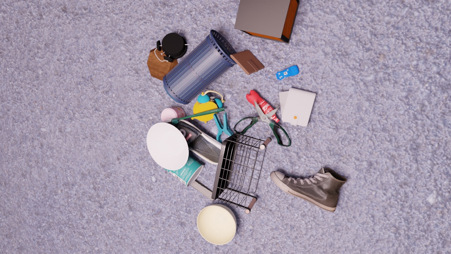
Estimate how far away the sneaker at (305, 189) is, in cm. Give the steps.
Opposite edges: (270, 173), (337, 202)
Real span across the line of sight ≈ 24.0 cm
Span in the image = √((337 - 270)² + (202 - 173)²) = 73 px
Focal length ≈ 320 px
Depth = focal length · real span / span in the image = 320 · 24.0 / 73 = 105.2 cm
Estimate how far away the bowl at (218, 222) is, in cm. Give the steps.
Opposite edges: (216, 204), (216, 245)
Real span across the line of sight ≈ 15.1 cm
Span in the image = 245 - 204 = 41 px
Depth = focal length · real span / span in the image = 320 · 15.1 / 41 = 117.9 cm
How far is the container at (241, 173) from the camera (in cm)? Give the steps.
Opposite edges: (246, 135), (233, 204)
Real span across the line of sight ≈ 23.7 cm
Span in the image = √((246 - 233)² + (204 - 135)²) = 70 px
Depth = focal length · real span / span in the image = 320 · 23.7 / 70 = 108.3 cm
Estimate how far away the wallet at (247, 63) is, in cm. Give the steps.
Opposite edges: (230, 55), (264, 66)
Real span across the line of sight ≈ 11.7 cm
Span in the image = √((264 - 230)² + (66 - 55)²) = 36 px
Depth = focal length · real span / span in the image = 320 · 11.7 / 36 = 104.0 cm
